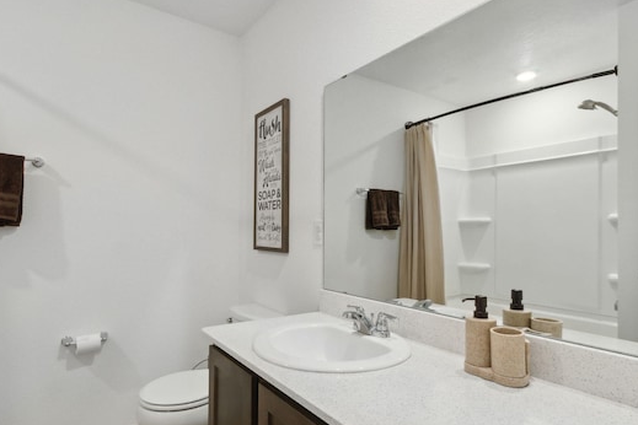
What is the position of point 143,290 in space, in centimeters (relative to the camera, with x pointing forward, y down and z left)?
(207, 47, 106)

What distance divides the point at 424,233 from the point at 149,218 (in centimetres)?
163

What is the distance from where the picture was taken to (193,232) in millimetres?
2282

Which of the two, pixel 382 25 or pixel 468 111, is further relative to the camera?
pixel 382 25

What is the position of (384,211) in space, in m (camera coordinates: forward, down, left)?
(1.44, 0.00, -0.25)

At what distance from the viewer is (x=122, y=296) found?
2.00 metres

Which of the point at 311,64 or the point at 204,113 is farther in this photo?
the point at 204,113

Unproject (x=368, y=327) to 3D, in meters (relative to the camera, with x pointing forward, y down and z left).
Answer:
(1.27, 0.41, -0.17)

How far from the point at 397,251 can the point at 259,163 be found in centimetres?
120

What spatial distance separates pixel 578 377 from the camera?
877 mm

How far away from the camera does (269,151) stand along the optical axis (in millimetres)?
2162

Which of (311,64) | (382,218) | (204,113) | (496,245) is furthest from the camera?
(204,113)

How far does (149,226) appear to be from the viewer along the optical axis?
2.12 meters

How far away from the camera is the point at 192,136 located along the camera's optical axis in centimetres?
231

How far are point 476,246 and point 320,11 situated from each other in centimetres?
137

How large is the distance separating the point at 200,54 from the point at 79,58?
72cm

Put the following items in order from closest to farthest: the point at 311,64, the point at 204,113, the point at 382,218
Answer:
the point at 382,218, the point at 311,64, the point at 204,113

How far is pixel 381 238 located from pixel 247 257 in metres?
1.20

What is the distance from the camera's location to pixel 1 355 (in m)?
1.65

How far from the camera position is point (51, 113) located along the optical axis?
6.03ft

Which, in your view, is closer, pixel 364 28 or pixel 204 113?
pixel 364 28

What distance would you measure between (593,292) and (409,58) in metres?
0.95

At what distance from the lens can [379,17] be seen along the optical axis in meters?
1.48
